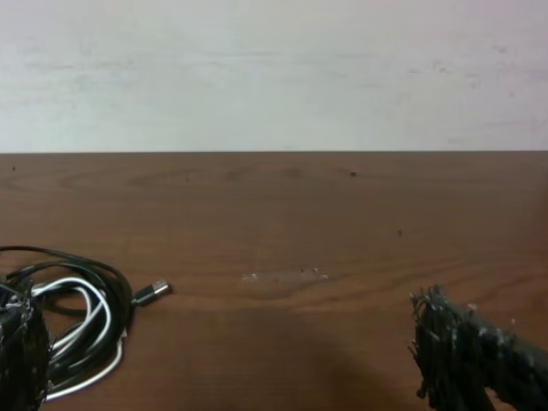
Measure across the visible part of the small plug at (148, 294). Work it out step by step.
Actual size ≈ 3.4 cm
Opposite edges: (132, 304), (167, 284)
Size in pixels = √((167 − 132)² + (304 − 284)²) = 40 px
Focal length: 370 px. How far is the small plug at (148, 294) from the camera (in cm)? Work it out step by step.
Depth = focal length × actual size ÷ size in pixels = 370 × 3.4 ÷ 40 = 31.4 cm
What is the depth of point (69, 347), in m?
0.272
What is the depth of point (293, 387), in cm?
25.9
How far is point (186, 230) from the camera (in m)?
0.427
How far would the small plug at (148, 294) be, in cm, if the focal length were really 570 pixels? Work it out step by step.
Depth = focal length × actual size ÷ size in pixels = 570 × 3.4 ÷ 40 = 48.5 cm
